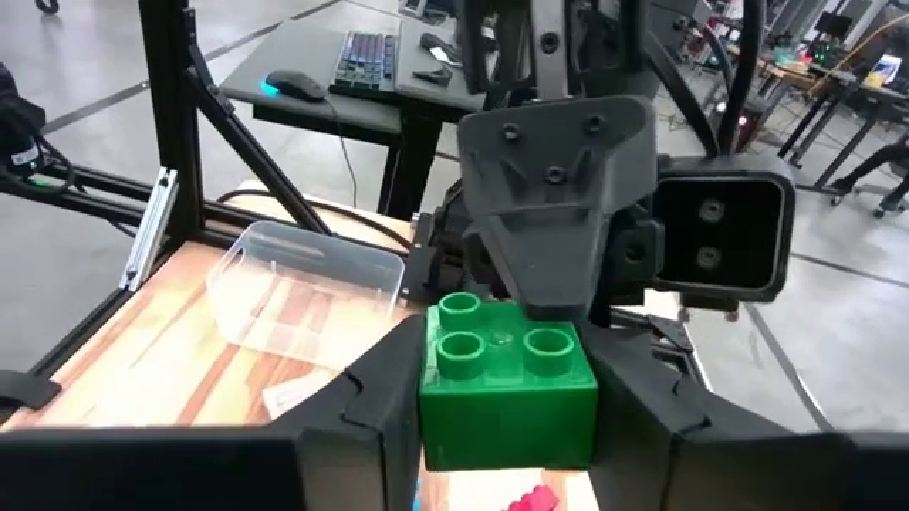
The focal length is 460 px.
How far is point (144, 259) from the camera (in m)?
0.548
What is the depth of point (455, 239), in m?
0.592
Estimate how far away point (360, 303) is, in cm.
61.4
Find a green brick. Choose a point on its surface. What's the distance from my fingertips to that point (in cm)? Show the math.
Where the fingertips would meet: at (500, 336), depth ≈ 10.9 cm
Green brick: at (509, 382), depth ≈ 8.5 cm
Ahead = object depth - fingertip depth = 8.5 - 10.9 = -2.4 cm
Right of the fingertips ≈ -0.1 cm
Down from the fingertips ≈ 0.4 cm
Straight-line distance = √(ahead² + right² + down²) = √((-2.4)² + (-0.1)² + 0.4²) = 2.4 cm
